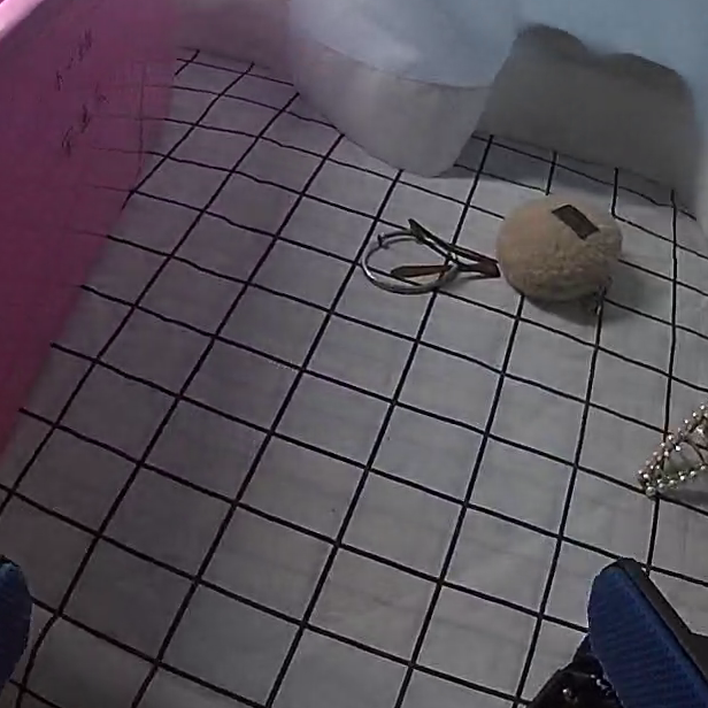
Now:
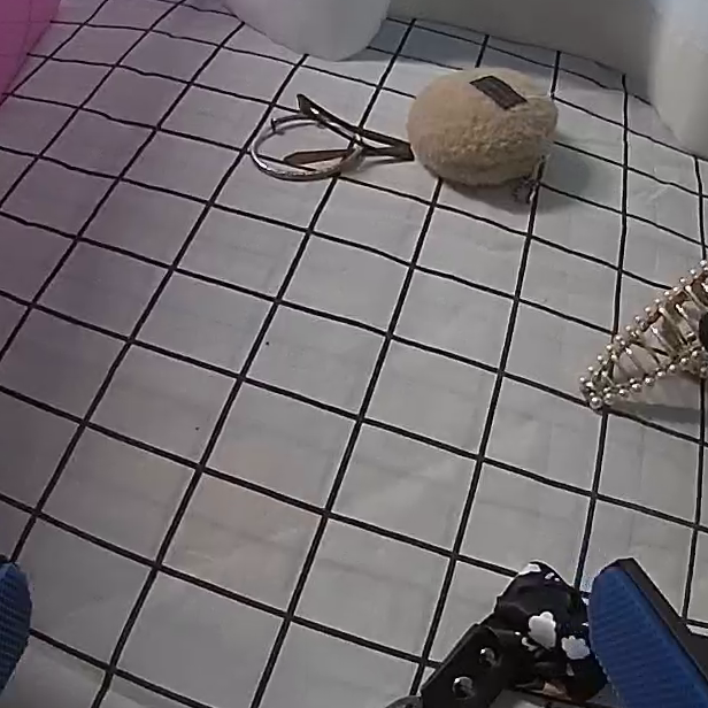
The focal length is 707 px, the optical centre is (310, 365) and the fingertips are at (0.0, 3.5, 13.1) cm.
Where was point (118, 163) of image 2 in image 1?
[245, 268]
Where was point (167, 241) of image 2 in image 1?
[295, 345]
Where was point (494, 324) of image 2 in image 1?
[569, 425]
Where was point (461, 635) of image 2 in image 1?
[546, 679]
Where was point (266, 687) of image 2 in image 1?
out of view
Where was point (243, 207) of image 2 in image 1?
[359, 316]
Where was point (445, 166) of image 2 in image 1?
[529, 285]
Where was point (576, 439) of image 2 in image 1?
[634, 521]
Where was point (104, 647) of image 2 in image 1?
[259, 692]
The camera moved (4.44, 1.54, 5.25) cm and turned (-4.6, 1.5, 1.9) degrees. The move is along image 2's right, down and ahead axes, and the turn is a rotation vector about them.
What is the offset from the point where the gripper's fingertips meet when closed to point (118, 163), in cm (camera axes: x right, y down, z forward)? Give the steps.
In image 1: (245, 268)
Lens distortion: too large to triangulate
Estimated depth ≈ 31.9 cm
Right of the camera ≈ -9.1 cm
Down from the camera ≈ -9.7 cm
Offset = (right, down, depth) − fingertips = (-9.1, -9.7, 31.9) − (0.0, 3.5, 13.1) = (-9.1, -13.2, 18.8) cm
Between the fingers? no
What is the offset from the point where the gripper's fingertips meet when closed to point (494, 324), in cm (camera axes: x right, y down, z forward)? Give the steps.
In image 1: (569, 425)
Lens distortion: too large to triangulate
Estimated depth ≈ 28.5 cm
Right of the camera ≈ 7.6 cm
Down from the camera ≈ -1.7 cm
Offset = (right, down, depth) − fingertips = (7.6, -1.7, 28.5) − (0.0, 3.5, 13.1) = (7.6, -5.2, 15.4) cm
Between the fingers? no
